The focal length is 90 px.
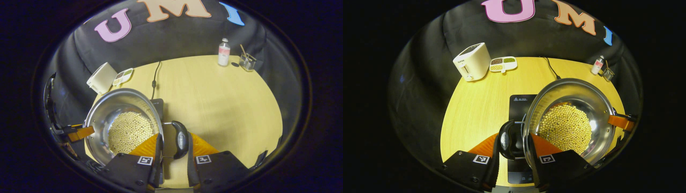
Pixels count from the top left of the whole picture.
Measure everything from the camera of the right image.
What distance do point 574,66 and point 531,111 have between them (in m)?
0.560

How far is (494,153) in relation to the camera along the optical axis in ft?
0.263

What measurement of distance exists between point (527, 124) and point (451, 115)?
12.82 inches

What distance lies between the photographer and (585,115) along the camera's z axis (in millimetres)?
186

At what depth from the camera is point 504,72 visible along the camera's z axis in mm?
384

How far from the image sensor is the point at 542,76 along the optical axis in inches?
15.19

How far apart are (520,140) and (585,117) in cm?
20.6

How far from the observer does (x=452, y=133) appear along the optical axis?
0.237 m

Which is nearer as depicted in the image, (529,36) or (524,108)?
(524,108)

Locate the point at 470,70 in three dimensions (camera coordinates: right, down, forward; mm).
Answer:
(-185, -133, 312)

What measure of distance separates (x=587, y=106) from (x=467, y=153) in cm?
29.6

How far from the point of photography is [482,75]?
36.7 centimetres

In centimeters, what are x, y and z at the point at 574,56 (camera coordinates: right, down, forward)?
(46.4, -36.3, 46.1)

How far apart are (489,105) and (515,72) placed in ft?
0.728

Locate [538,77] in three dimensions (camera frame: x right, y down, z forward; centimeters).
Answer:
(11.5, -11.2, 38.5)

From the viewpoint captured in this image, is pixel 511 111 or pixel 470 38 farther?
pixel 470 38

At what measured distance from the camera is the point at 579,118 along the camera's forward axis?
0.602 feet

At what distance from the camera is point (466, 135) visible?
23.7 centimetres

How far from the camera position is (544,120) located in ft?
0.628

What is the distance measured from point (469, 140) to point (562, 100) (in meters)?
0.320

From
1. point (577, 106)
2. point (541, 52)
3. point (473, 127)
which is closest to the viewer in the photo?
point (577, 106)

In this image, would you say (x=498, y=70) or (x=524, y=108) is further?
(x=498, y=70)

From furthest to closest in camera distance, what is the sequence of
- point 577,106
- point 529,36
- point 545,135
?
point 529,36 → point 577,106 → point 545,135
